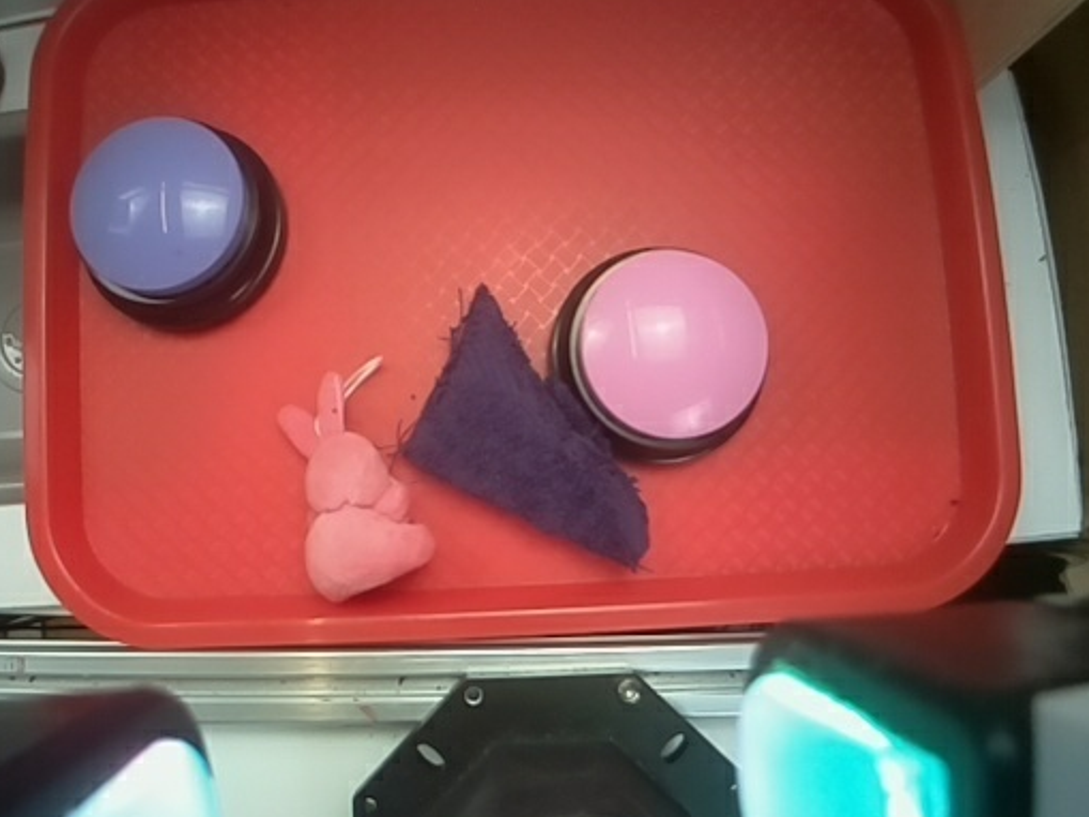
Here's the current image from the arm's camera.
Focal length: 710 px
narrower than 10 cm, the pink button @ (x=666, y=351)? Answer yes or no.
yes
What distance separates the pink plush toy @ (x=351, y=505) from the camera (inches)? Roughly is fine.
The depth is 11 in.
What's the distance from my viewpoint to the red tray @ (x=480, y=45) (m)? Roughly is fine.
0.31 m from the camera.
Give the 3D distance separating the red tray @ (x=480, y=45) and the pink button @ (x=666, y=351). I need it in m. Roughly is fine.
It comes to 0.17 m.
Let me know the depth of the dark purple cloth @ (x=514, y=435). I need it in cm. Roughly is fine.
The depth is 28 cm.
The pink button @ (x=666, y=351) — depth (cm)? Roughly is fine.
Looks like 27 cm.
